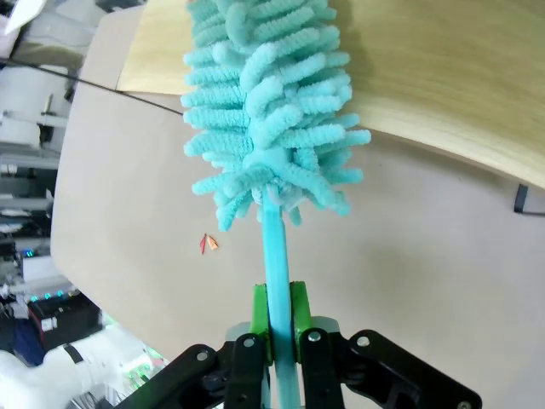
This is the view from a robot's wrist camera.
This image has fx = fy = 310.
<question>Guess how far the handle @ 275,246 is from the lens. (Unit: centimeters)</question>
<answer>Close to 12.6 centimeters.</answer>
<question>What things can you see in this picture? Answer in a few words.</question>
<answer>Duster, gripper, table, wooden surface, cluttered background</answer>
<question>What's the distance from my viewpoint to the spot at 314,78, in centimeters?</question>
<answer>Roughly 12.6 centimeters from the viewpoint.</answer>
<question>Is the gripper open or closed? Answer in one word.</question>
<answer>Closed</answer>
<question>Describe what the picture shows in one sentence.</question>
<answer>A black gripper with green fingertips holds a fluffy light blue duster by its handle over a pale table with a light wooden surface at the top and a cluttered room to the left.</answer>
